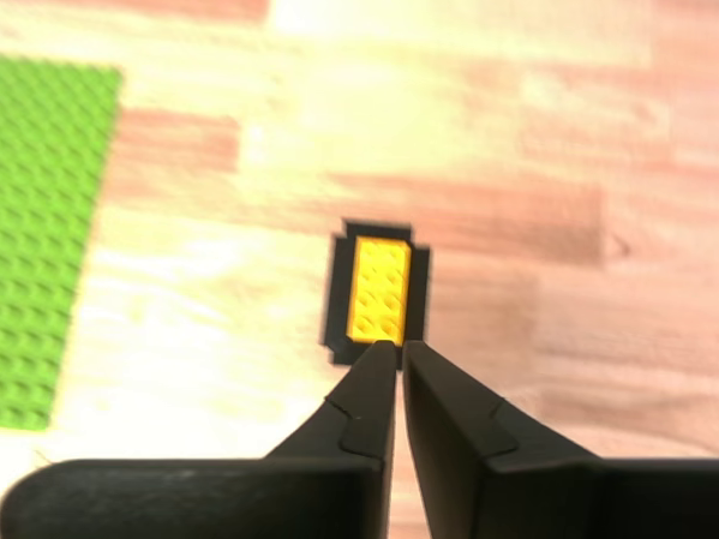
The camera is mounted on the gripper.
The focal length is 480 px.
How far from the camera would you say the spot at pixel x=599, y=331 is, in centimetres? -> 33.1 centimetres or so.
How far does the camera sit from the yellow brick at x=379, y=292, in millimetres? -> It's 311 millimetres away.
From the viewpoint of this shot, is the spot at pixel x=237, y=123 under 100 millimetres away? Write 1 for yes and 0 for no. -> 0
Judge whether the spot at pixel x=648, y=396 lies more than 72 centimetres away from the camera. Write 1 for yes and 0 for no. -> 0
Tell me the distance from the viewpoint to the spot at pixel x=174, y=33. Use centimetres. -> 35.8 centimetres from the camera.
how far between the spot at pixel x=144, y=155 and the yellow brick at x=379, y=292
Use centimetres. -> 19.7 centimetres or so.
